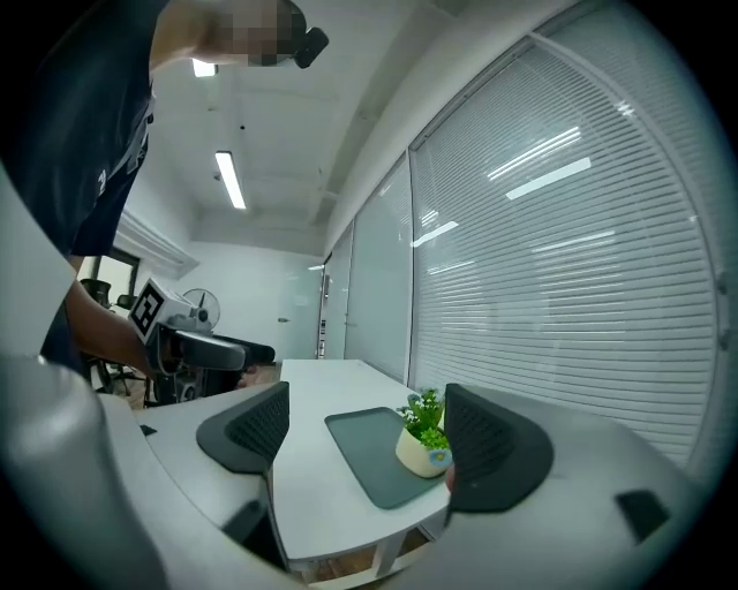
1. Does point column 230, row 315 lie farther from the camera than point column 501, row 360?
yes
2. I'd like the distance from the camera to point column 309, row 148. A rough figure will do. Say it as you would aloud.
one hundred fifty-four centimetres
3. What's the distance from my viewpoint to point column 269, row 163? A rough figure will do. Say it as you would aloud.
one hundred sixty-three centimetres
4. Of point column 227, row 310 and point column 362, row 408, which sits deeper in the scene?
point column 227, row 310
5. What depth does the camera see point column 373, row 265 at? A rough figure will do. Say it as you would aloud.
one hundred twenty-two centimetres
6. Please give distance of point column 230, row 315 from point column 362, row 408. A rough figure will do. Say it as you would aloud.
two hundred fifty-one centimetres
